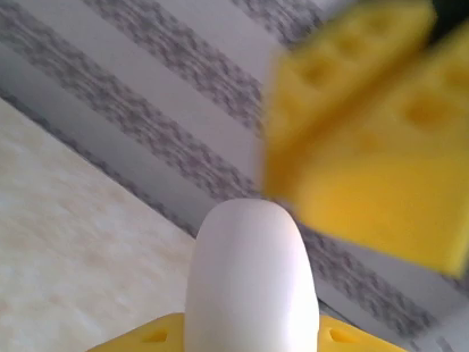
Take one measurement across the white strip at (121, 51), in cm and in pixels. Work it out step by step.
Actual size ~ 5.7 cm
Opposite edges: (108, 70), (130, 41)
Size in pixels = sqrt((130 - 108)**2 + (70 - 41)**2) = 36 px
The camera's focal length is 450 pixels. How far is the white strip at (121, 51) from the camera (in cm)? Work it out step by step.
Depth = focal length * actual size / size in pixels = 450 * 5.7 / 36 = 71.2 cm
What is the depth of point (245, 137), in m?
0.699
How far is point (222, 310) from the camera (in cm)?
6.3
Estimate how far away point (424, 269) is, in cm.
73.5
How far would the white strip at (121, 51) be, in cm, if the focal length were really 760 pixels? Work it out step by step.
Depth = focal length * actual size / size in pixels = 760 * 5.7 / 36 = 120.3 cm
